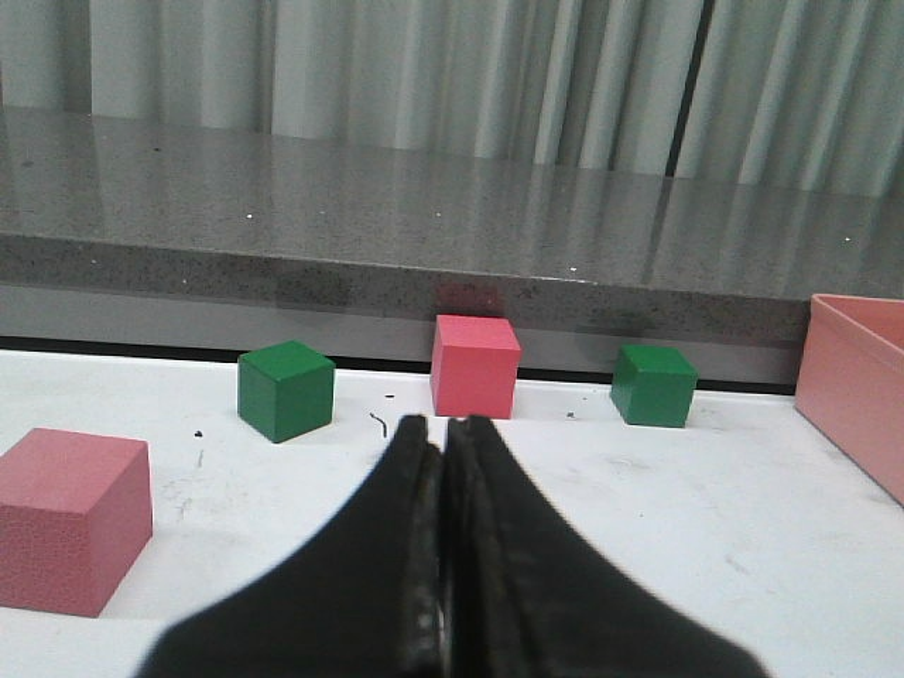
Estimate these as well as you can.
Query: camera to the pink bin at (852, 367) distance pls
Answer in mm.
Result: 533
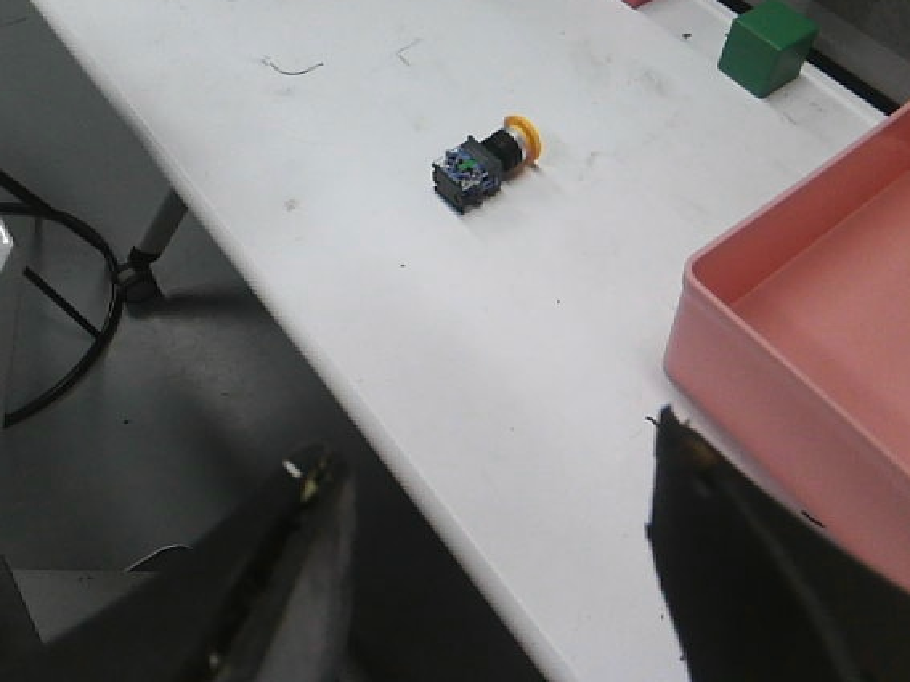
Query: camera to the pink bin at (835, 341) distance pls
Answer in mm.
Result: 501
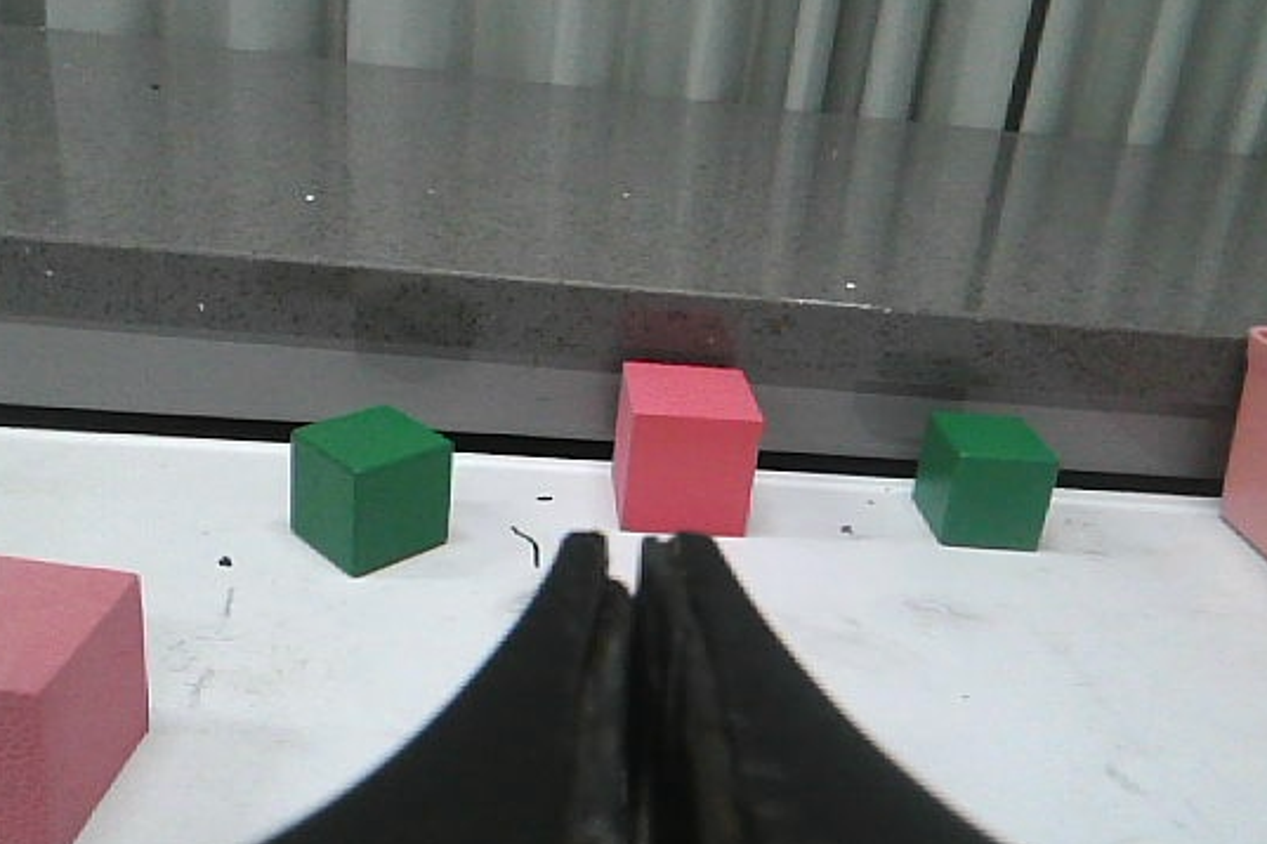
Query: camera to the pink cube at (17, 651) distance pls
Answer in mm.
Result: 316
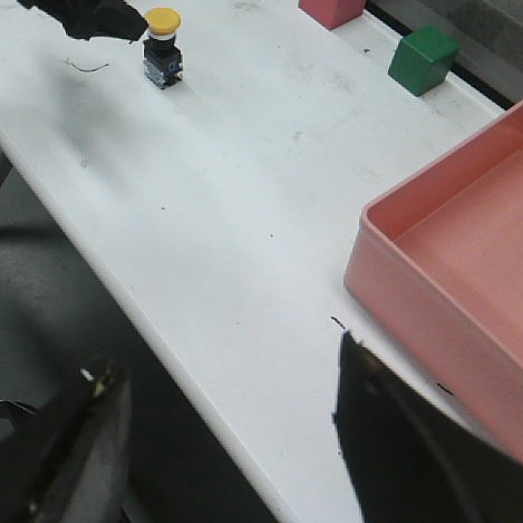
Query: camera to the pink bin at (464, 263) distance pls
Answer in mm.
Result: 501
